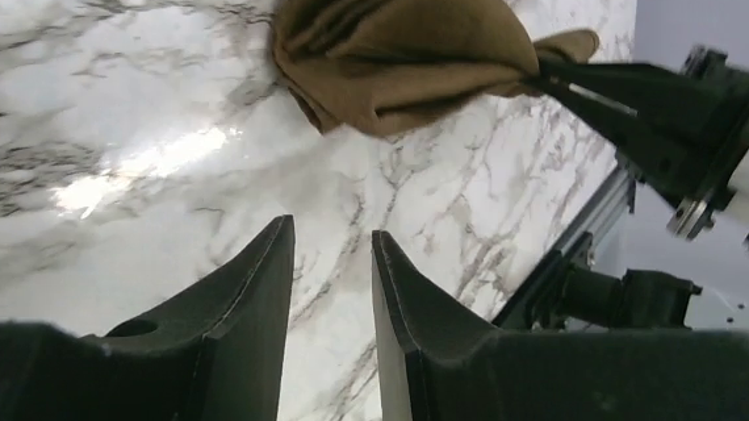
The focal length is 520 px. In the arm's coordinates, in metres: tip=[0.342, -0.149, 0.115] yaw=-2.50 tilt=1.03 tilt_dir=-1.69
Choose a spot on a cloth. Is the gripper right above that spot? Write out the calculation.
Cloth: pixel (396, 32)
Where the gripper would land: (158, 190)
Offset right in the picture ≈ 0.098 m
Offset up in the picture ≈ 0.066 m
Picture right, in the arm's axes = (cos(yaw), sin(yaw)) = (cos(-2.50), sin(-2.50)) = (-0.801, -0.598)
Picture up, in the arm's axes = (-sin(yaw), cos(yaw)) = (0.598, -0.801)
Move = offset right * picture right + offset up * picture up = 0.098 * (-0.801, -0.598) + 0.066 * (0.598, -0.801) = (-0.039, -0.111) m
Target = tip + move = (0.342, -0.149) + (-0.039, -0.111) = (0.303, -0.260) m
Length of the move = sqrt((-0.039)^2 + (-0.111)^2) = 0.118 m
Lined up (within 0.02 m)? 0.118 >= 0.02, so no
